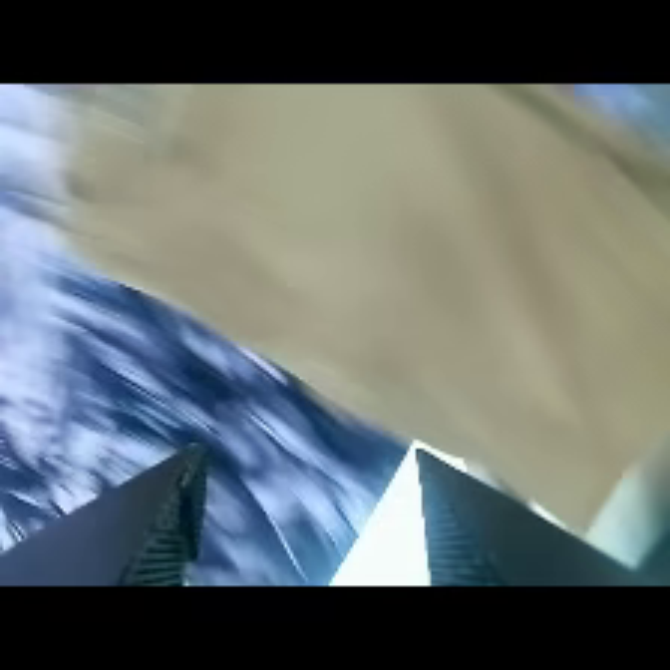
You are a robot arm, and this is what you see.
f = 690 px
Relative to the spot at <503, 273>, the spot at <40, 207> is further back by 105 mm.
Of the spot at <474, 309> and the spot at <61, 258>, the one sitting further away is the spot at <61, 258>.
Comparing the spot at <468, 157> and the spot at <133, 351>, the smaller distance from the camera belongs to the spot at <468, 157>.
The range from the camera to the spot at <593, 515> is 406 mm.
